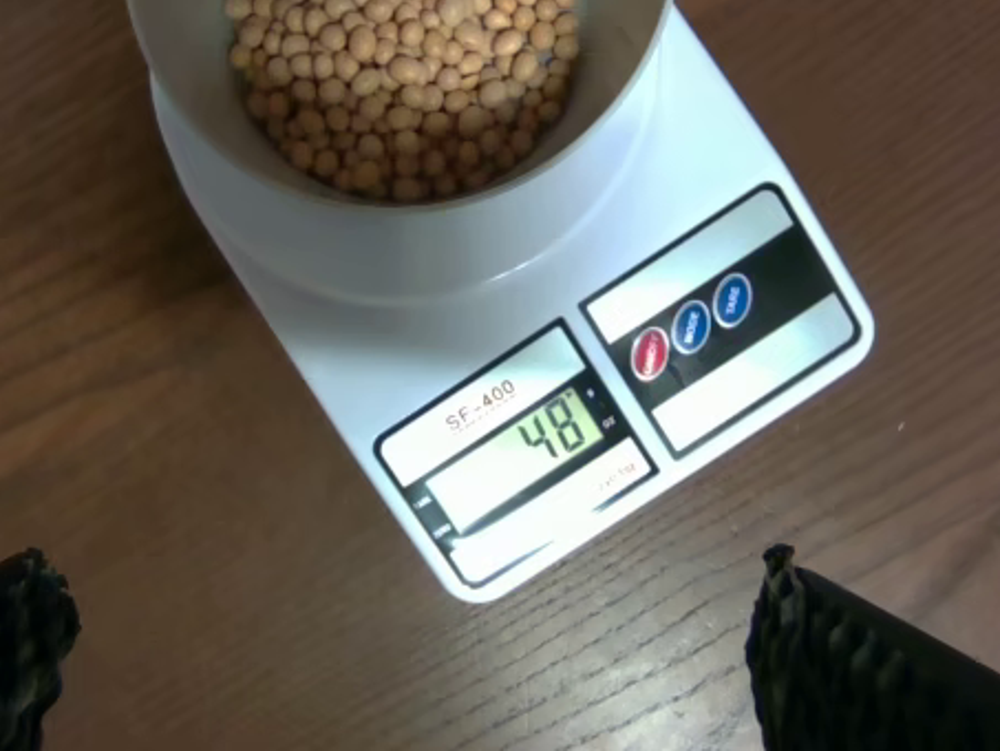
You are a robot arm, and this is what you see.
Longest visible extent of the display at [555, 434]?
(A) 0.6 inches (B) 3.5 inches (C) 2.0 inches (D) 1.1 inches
(C) 2.0 inches
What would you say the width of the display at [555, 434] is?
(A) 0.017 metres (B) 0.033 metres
(A) 0.017 metres
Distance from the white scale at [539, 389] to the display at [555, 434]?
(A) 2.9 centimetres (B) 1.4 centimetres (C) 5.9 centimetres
(B) 1.4 centimetres
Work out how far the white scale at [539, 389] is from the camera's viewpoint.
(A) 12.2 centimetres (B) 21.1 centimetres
(B) 21.1 centimetres
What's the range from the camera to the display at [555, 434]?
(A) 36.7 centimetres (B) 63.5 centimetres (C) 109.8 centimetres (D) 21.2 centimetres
(D) 21.2 centimetres
